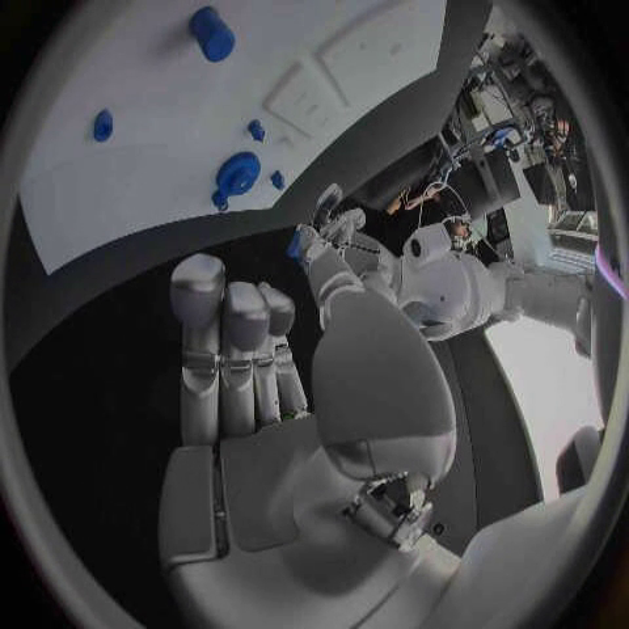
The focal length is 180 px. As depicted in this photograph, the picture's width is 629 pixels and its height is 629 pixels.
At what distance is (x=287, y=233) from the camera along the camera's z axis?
1102 millimetres

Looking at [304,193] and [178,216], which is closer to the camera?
[178,216]

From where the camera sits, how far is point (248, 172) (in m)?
0.187

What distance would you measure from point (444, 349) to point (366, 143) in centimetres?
242.8

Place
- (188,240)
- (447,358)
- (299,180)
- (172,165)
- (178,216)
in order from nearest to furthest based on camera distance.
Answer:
1. (172,165)
2. (178,216)
3. (188,240)
4. (299,180)
5. (447,358)

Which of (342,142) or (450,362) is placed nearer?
(342,142)

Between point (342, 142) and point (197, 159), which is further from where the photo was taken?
point (342, 142)

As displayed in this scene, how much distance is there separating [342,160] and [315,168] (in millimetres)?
83

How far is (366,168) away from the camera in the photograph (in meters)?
0.467

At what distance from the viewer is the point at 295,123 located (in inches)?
6.53

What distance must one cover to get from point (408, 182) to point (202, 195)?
1.535 meters

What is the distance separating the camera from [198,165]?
140 mm

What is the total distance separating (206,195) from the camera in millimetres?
192

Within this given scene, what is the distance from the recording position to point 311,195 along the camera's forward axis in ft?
1.492

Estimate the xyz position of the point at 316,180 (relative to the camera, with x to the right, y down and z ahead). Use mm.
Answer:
(17, -261, 380)

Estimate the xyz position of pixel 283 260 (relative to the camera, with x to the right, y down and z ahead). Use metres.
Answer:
(-0.152, -0.259, 1.016)

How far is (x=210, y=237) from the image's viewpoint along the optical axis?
31.0 centimetres

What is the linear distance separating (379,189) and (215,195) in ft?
4.720

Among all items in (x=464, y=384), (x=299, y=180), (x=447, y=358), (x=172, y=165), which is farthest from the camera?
(x=447, y=358)

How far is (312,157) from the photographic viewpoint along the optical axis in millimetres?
267

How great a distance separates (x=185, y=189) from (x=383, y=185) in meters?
1.484

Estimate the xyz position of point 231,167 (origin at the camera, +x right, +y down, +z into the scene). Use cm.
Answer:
(-9.0, -13.7, 16.5)

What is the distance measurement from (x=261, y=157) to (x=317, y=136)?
0.093m
